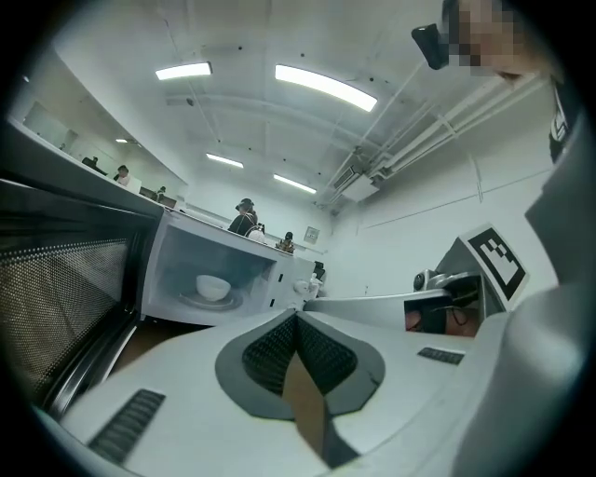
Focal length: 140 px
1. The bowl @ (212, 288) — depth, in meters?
0.310
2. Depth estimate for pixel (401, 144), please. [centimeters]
172.3
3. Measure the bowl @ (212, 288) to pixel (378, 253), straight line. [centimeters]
256.8
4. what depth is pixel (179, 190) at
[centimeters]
372.6
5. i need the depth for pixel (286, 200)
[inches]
182.1
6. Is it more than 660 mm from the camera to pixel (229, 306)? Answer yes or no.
no
